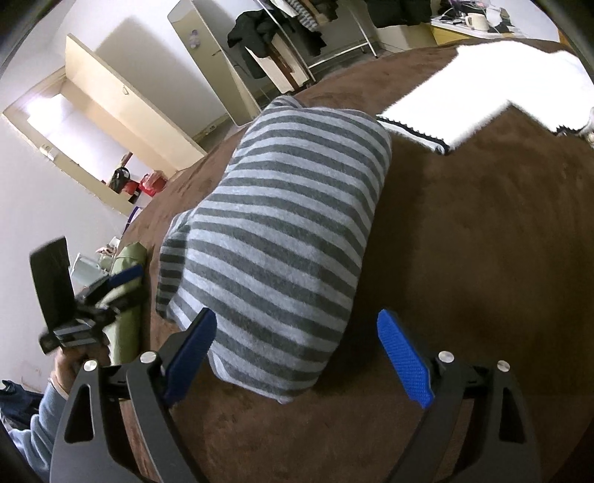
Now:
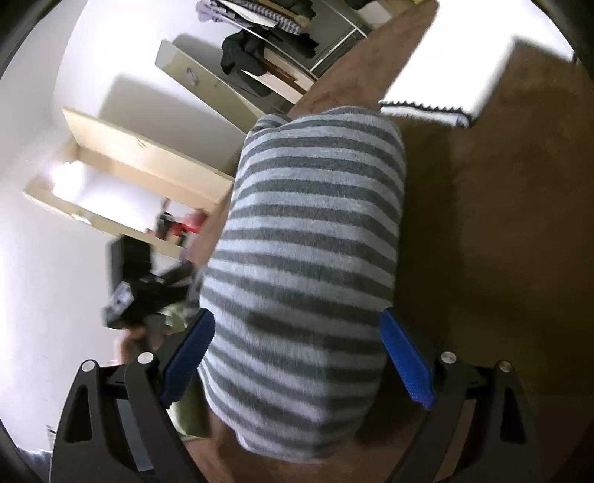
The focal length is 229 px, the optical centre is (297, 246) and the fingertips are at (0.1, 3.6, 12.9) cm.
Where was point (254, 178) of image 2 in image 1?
[272, 140]
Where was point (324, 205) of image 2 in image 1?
[329, 175]
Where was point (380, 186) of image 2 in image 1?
[371, 174]
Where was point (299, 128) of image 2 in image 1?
[319, 114]
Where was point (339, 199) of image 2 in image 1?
[341, 173]
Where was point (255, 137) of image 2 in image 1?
[277, 110]
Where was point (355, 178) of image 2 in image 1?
[355, 163]
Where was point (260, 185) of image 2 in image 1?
[278, 147]
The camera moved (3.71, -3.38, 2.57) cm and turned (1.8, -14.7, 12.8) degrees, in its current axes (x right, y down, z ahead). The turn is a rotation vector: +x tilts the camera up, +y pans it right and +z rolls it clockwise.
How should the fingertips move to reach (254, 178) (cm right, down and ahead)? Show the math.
In image 1: (272, 140)
Lens distortion: small
With the camera's turn undone = (272, 140) rotated by (-1.8, 14.7, -12.8) degrees = (309, 151)
Shift in x = 309 - 254 = 55 px
Pixels from centre = 309 - 297 = 12 px
Depth = (focal length * move right - pixels from centre * move ahead) / shift = (229 * 3.71 - 12 * 2.57) / 55 = (849.59 - 30.84) / 55 = 818.75 / 55 = 14.9 cm
Right of the camera ≈ -3.0 cm
Down from the camera ≈ -4.7 cm
From the fingertips = (right, down, depth) - fingertips = (-3.0, -4.7, 14.9) - (0.1, 3.6, 12.9) = (-3.1, -8.3, 2.0) cm
Between the fingers? no
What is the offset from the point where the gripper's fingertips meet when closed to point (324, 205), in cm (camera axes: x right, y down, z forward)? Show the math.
In image 1: (329, 175)
Lens distortion: small
With the camera's turn undone = (329, 175) rotated by (-1.8, 14.7, -12.8) degrees = (374, 166)
Shift in x = 374 - 324 = 50 px
Pixels from centre = 374 - 297 = 77 px
Depth = (focal length * move right - pixels from centre * move ahead) / shift = (229 * 3.71 - 77 * 2.57) / 50 = (849.59 - 197.89) / 50 = 651.7 / 50 = 13.0 cm
Right of the camera = (x - centre x) * depth / focal length = (324 - 297) * 13.0 / 229 = 1.5 cm
Down from the camera = (y - centre y) * depth / focal length = (205 - 246) * 13.0 / 229 = -2.3 cm
From the fingertips = (right, down, depth) - fingertips = (1.5, -2.3, 13.0) - (0.1, 3.6, 12.9) = (1.4, -5.9, 0.1) cm
Between the fingers? no
